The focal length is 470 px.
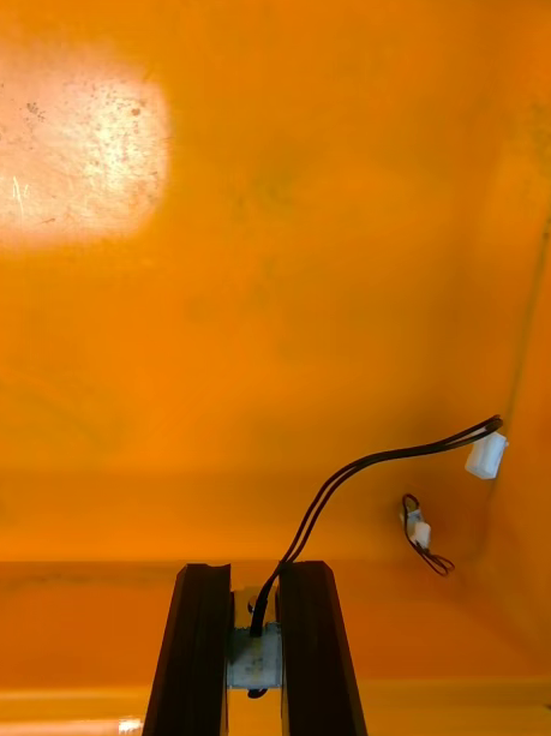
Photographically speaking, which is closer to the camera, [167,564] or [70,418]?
[70,418]

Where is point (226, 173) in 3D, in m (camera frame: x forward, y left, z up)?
(0.191, 0.020, 0.080)

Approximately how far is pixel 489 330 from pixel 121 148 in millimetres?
180

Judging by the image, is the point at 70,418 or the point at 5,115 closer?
the point at 5,115

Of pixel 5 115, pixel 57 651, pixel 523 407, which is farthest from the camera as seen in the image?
pixel 523 407

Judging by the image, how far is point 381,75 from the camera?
0.186 metres

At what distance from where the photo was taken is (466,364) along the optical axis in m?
0.227

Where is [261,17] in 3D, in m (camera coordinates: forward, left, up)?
(0.176, 0.006, 0.135)

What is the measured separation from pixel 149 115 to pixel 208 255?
59 millimetres

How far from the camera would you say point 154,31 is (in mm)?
173

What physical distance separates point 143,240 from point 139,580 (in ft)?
0.547

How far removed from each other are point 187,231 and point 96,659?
0.602 feet

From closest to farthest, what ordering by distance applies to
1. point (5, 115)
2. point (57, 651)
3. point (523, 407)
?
point (5, 115) → point (57, 651) → point (523, 407)

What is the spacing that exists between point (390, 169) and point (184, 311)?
0.107 meters

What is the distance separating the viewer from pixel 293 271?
0.205 m

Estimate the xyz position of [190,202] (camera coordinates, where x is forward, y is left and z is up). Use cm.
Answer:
(19.3, 3.5, 6.9)

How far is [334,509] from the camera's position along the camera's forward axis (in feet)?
0.801

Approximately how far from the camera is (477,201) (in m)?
0.204

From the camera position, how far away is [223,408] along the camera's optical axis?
0.221 meters

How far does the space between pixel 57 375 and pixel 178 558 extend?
0.369 ft

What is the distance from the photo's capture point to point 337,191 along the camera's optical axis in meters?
0.197

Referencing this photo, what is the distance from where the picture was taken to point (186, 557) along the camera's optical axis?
0.244m

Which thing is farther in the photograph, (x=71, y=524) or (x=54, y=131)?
(x=71, y=524)
